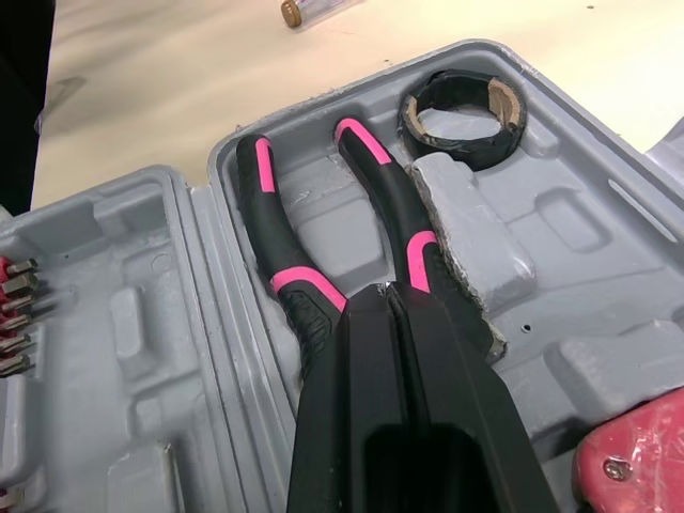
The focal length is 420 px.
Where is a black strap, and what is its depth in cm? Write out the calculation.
Location: (450, 90)
Endpoints: (403, 101), (521, 133)
Apparent span = sqrt((521 - 403)^2 + (133 - 101)^2) = 122 px
Real span ≈ 4.4 cm
Depth = focal length * real span / apparent span = 420 * 4.4 / 122 = 15.1 cm
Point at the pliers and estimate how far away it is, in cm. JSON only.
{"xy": [312, 301], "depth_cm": 11.1}
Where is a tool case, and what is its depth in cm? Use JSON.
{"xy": [155, 401], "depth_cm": 11.4}
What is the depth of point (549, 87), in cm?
14.1
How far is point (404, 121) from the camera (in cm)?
15.0
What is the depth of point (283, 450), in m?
0.098
